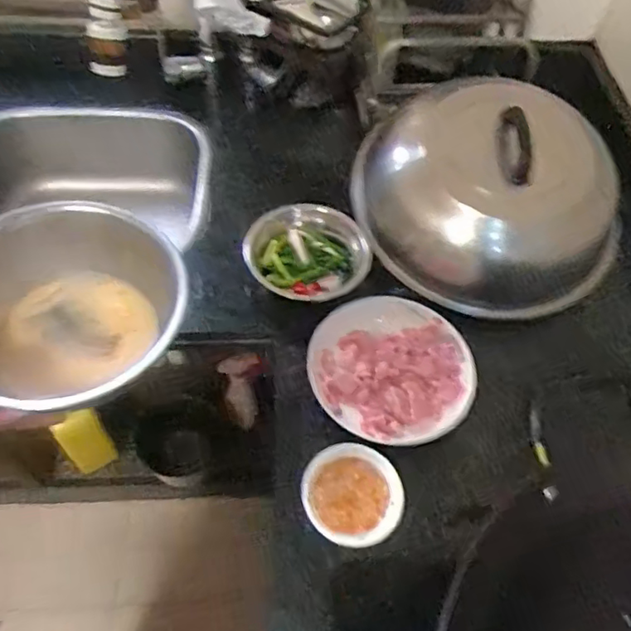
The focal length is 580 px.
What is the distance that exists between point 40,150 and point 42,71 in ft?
0.449

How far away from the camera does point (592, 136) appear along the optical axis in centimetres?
72.5

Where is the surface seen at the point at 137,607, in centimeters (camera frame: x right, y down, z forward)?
(-38.7, 63.4, 131.1)

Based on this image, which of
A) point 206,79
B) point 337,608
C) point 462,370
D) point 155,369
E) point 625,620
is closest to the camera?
point 625,620

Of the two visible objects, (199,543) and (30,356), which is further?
(199,543)

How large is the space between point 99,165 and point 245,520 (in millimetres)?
851

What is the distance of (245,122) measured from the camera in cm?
104.9

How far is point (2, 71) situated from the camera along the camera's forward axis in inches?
38.77

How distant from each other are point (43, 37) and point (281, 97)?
0.418 m

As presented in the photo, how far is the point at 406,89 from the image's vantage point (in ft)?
3.066

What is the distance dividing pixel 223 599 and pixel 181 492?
9.94 inches

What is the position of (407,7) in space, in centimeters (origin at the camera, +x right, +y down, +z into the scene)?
(14.7, -49.0, 89.3)

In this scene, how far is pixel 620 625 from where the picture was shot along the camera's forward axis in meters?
0.490

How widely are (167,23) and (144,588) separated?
3.824ft

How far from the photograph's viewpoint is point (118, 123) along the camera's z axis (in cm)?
99.1

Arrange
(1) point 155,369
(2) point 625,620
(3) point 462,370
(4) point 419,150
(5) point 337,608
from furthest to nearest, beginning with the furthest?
(1) point 155,369 > (4) point 419,150 > (3) point 462,370 > (5) point 337,608 > (2) point 625,620

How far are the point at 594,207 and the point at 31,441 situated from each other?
3.888 feet

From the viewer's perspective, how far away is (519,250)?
72.3cm

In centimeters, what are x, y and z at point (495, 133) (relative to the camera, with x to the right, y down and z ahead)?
(23.4, -23.7, 73.8)

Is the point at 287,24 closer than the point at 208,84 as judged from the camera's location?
Yes

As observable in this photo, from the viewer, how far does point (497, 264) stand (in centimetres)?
73.3

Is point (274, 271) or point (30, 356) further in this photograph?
point (274, 271)

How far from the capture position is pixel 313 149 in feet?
3.540
